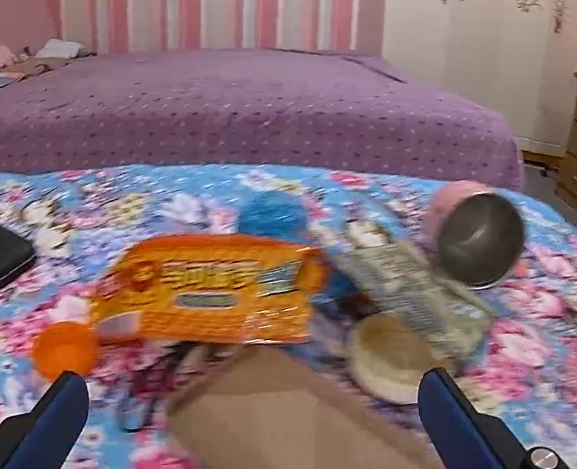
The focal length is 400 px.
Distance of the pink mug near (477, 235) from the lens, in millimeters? Roughly 308 millimeters.
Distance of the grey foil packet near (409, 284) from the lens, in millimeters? Roughly 226 millimeters.
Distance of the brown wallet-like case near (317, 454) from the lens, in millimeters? Roughly 167 millimeters.
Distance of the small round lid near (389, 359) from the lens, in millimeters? Roughly 207 millimeters.
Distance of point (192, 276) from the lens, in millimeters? Roughly 216 millimeters.
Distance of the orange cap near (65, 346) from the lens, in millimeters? Roughly 199 millimeters.
